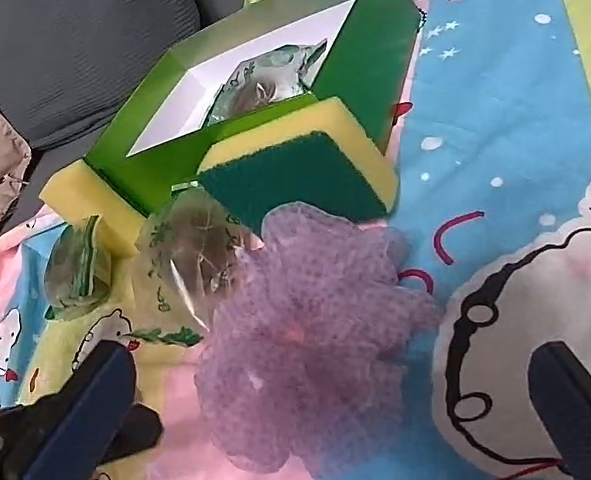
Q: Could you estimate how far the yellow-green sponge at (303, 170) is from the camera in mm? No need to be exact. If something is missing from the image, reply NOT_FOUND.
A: About 225 millimeters.
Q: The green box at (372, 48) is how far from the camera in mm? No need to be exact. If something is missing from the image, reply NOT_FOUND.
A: I'd estimate 273 millimeters.
